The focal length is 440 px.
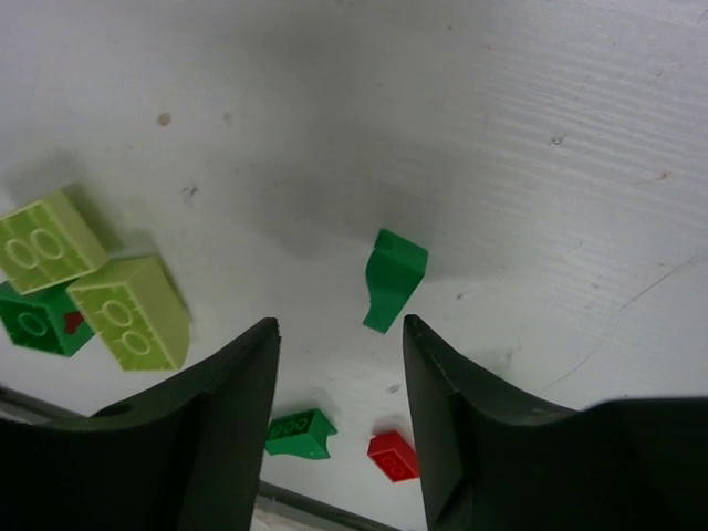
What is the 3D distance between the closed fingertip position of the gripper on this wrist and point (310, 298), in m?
0.034

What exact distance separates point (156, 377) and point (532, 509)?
8.83 inches

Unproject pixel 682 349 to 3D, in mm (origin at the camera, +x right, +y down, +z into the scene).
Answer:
(118, 29, 156)

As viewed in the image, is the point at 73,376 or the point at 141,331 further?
the point at 73,376

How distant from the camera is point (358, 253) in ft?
0.535

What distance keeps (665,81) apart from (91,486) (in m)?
0.149

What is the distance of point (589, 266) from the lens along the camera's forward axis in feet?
0.480

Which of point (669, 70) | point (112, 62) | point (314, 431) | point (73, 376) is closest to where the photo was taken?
point (669, 70)

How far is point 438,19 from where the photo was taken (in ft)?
0.386

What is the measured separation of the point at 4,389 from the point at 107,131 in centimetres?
21.8

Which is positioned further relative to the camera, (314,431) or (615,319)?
(314,431)

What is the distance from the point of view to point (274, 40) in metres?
0.129

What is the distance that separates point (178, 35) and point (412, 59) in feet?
0.239

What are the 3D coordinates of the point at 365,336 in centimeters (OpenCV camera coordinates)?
(0.4, 2.9, 18.4)

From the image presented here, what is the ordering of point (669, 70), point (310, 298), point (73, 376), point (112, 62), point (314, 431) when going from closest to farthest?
point (669, 70) < point (112, 62) < point (310, 298) < point (314, 431) < point (73, 376)

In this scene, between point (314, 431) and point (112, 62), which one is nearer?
point (112, 62)

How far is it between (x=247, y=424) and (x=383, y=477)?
16.0 centimetres

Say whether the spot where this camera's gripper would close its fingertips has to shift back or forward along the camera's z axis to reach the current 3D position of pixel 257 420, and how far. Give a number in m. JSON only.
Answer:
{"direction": "back", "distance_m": 0.036}

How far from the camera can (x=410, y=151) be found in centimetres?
13.9

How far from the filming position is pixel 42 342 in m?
0.200

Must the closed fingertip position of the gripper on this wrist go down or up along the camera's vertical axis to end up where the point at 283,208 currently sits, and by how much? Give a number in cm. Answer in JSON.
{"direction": "up", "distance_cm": 4.1}

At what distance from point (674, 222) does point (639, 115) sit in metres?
0.037

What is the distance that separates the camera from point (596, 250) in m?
0.143

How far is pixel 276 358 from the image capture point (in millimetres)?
139

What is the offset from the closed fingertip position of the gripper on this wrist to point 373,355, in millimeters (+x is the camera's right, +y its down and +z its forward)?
(13, 18, 40)

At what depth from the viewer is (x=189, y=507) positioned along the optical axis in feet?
0.229

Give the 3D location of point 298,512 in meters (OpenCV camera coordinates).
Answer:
(-0.037, 0.156, 0.278)
